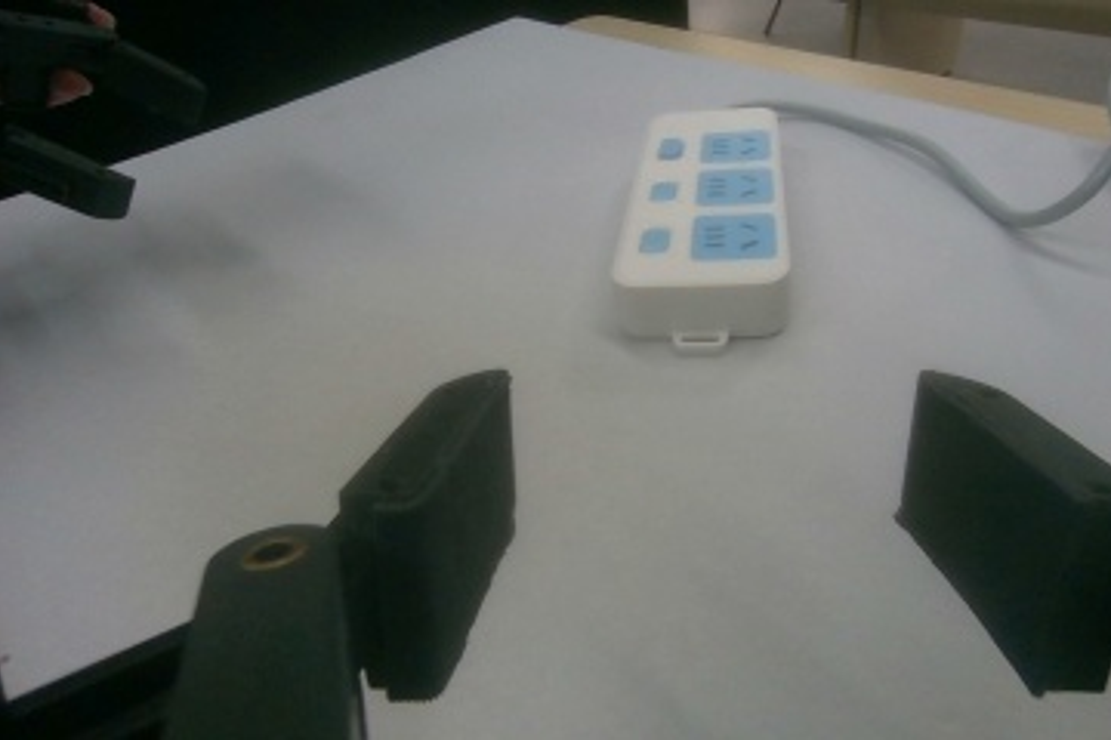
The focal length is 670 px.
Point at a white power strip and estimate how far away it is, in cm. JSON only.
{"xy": [702, 257], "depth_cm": 27.1}
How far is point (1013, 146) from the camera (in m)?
0.371
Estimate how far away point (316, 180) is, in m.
0.432
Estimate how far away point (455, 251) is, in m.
0.351
